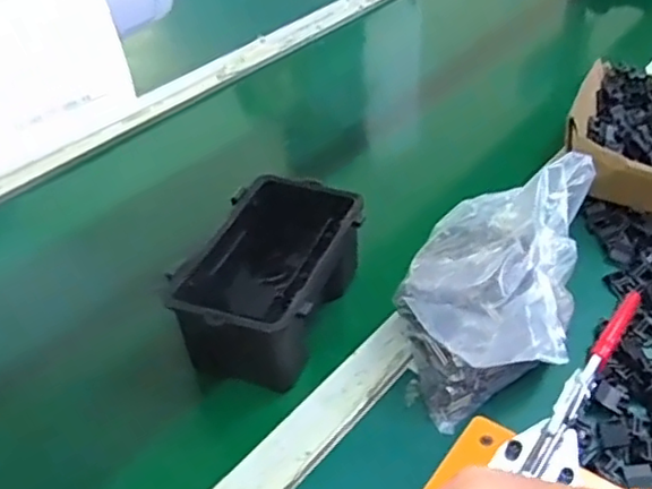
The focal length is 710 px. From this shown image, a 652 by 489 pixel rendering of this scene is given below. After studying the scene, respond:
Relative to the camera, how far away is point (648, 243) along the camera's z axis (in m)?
0.640

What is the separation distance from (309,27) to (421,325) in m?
0.615

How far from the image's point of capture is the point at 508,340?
0.462m

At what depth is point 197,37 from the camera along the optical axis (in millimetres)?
1449

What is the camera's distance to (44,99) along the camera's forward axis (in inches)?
11.18

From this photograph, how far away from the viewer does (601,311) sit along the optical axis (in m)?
0.637

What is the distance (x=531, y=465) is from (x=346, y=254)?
0.278 m

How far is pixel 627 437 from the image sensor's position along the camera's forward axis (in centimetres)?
49.0

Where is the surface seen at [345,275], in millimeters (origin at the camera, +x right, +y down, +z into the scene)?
(22, 29, 628)

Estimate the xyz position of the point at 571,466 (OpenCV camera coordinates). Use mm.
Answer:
(144, 130, 387)

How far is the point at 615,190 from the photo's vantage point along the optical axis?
671 millimetres

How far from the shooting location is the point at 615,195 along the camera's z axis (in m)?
0.677

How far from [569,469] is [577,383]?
0.051 metres

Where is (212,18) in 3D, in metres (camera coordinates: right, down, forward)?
(-0.192, -0.408, 1.447)

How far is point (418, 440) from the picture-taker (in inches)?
20.34

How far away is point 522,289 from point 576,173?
0.113m
